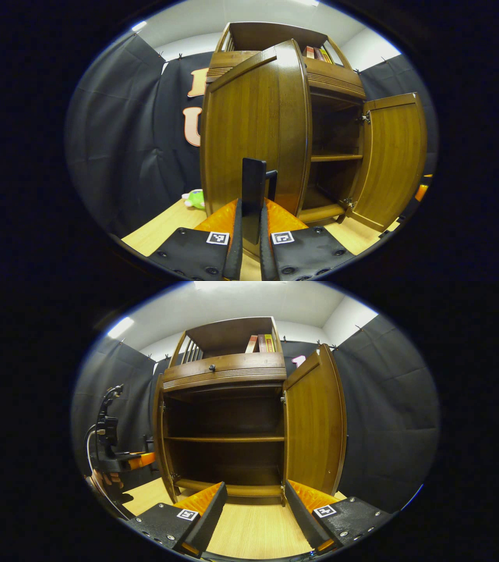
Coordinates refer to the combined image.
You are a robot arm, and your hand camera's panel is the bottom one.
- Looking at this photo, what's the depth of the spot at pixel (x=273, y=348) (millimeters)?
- The spot at pixel (x=273, y=348) sits about 577 millimeters away.
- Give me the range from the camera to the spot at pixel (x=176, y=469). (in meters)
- Its depth is about 0.547 meters.
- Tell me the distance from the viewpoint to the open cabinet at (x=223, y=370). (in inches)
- It's 17.6 inches away.
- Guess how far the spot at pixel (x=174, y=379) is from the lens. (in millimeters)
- It's 460 millimeters away.
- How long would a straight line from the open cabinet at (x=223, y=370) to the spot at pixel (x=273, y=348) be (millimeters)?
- Looks like 362 millimeters.
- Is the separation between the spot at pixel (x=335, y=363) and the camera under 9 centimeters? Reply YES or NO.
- NO
